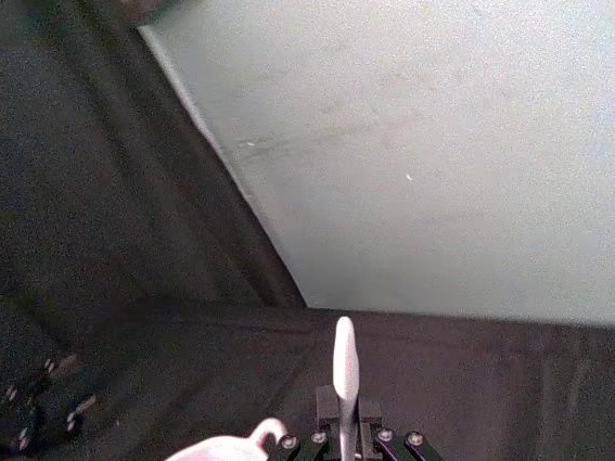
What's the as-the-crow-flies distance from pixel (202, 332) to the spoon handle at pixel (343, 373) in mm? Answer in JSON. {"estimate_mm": 574}
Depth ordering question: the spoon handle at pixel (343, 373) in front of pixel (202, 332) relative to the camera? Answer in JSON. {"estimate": true}
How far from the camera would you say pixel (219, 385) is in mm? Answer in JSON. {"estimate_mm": 539}
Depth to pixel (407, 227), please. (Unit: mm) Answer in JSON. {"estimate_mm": 823}
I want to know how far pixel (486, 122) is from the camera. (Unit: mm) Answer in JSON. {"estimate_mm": 631}
